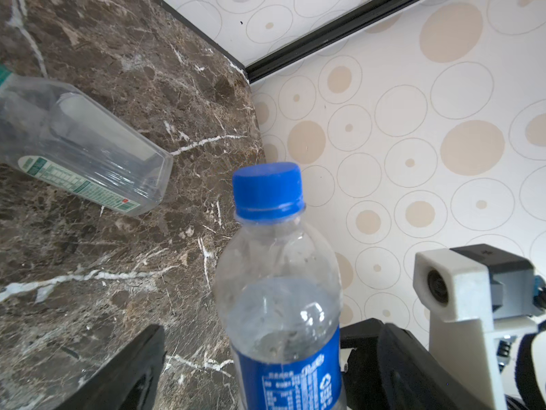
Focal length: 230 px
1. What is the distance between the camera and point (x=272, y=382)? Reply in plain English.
Close to 9.9 centimeters.
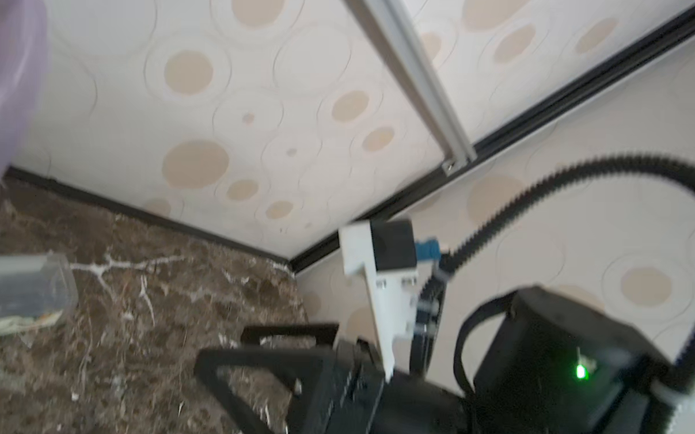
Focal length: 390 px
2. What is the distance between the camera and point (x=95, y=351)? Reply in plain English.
Close to 37.5 centimeters.
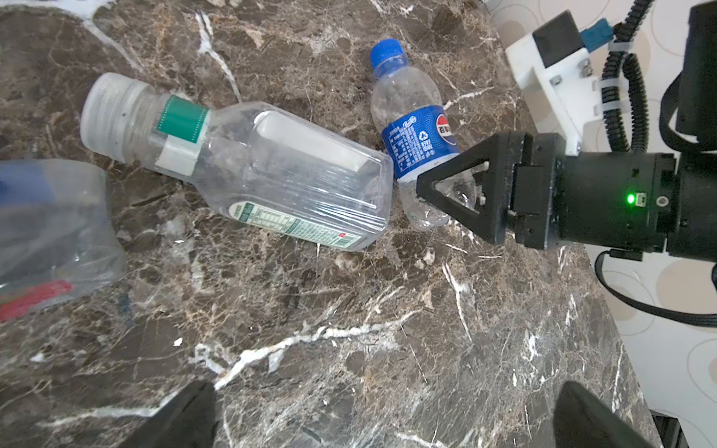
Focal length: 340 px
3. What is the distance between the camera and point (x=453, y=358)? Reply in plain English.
Close to 29.7 centimeters.
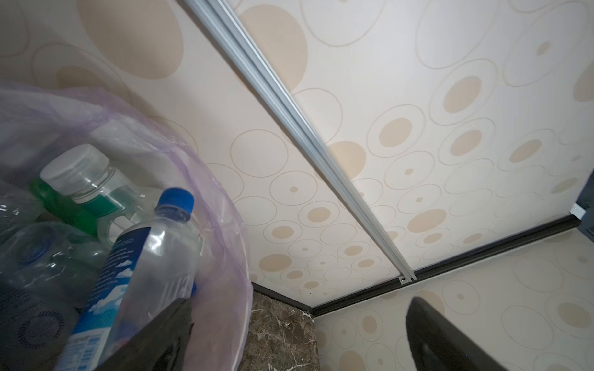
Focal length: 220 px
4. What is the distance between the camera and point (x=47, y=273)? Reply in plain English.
Close to 18.4 centimeters.
